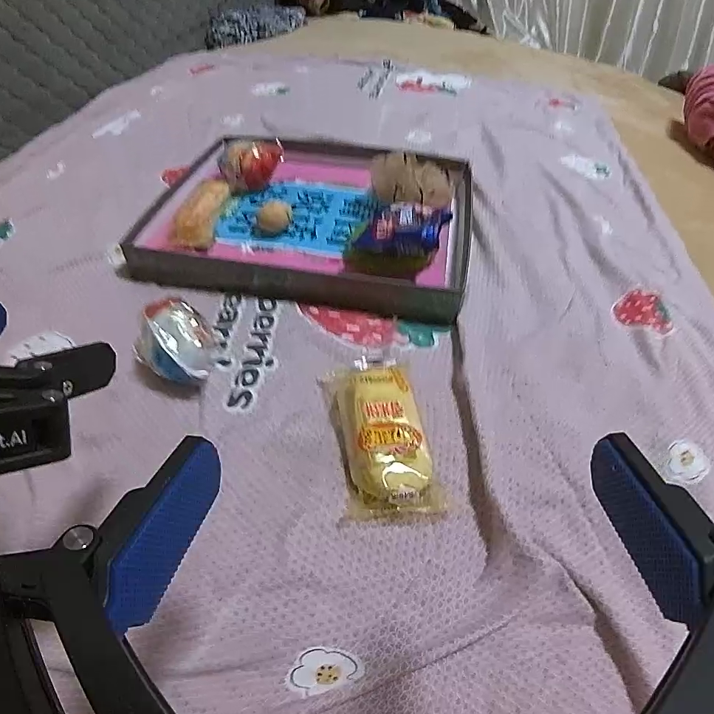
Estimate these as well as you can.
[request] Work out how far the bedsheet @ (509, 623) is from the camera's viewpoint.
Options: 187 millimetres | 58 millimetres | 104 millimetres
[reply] 187 millimetres
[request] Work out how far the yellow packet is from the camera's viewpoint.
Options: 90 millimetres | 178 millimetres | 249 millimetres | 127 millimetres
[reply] 249 millimetres
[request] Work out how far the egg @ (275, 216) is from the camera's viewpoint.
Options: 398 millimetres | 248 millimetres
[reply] 398 millimetres
